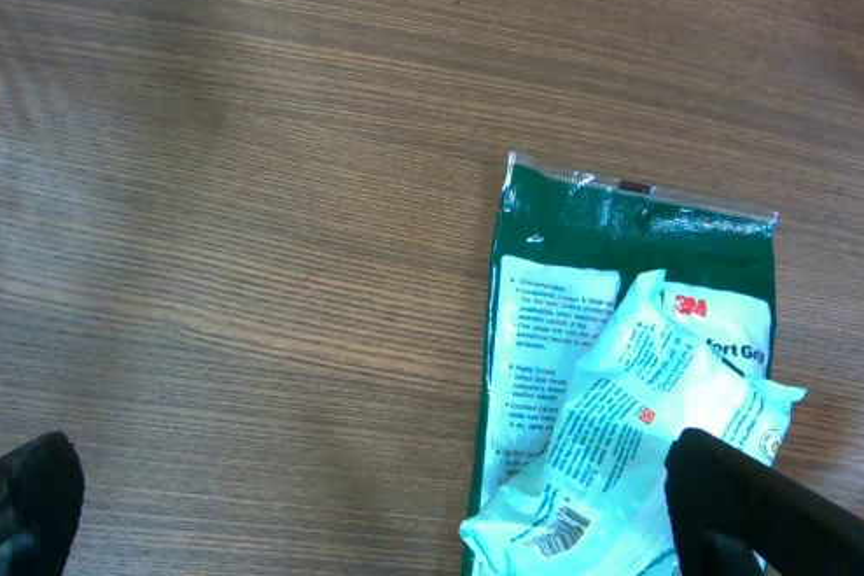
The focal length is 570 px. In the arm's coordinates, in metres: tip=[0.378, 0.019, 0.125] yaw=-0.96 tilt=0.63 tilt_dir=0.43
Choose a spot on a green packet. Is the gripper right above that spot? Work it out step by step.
Green packet: pixel (592, 228)
Going straight down, the gripper lands at: (331, 401)
Error right in the image ~ 0.111 m
Error up in the image ~ 0.073 m
Image right, in the arm's axes = (cos(yaw), sin(yaw)) = (cos(-0.96), sin(-0.96)) = (0.574, -0.819)
Image up, in the arm's axes = (-sin(yaw), cos(yaw)) = (0.819, 0.574)
Move = error right * image right + error up * image up = 0.111 * (0.574, -0.819) + 0.073 * (0.819, 0.574) = (0.124, -0.049) m
New position = tip + move = (0.378, 0.019) + (0.124, -0.049) = (0.502, -0.030) m
Distance to move = sqrt(0.124**2 + (-0.049)**2) = 0.133 m
Lined up (within 0.02 m)? 0.133 >= 0.02, so no
